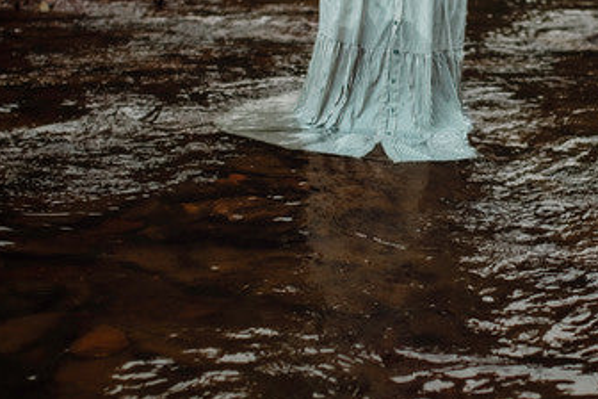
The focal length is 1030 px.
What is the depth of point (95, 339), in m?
2.99
